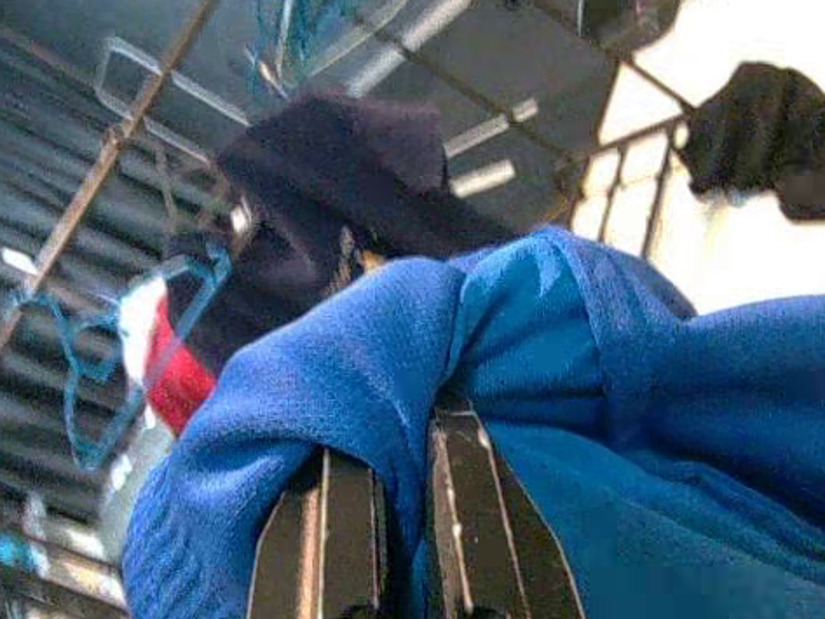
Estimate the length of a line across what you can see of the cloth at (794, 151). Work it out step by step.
Real span ≈ 15.5 cm
Opposite edges: (780, 205), (813, 83)
Span in pixels = √((813 - 780)² + (205 - 83)²) = 126 px
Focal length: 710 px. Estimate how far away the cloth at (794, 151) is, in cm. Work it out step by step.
Distance from the camera = focal length · real span / span in pixels = 710 · 15.5 / 126 = 87.3 cm
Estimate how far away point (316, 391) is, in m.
0.085
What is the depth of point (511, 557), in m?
0.070
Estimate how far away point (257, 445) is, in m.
0.085
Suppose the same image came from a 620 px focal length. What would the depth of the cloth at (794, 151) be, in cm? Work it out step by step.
Distance from the camera = focal length · real span / span in pixels = 620 · 15.5 / 126 = 76.3 cm
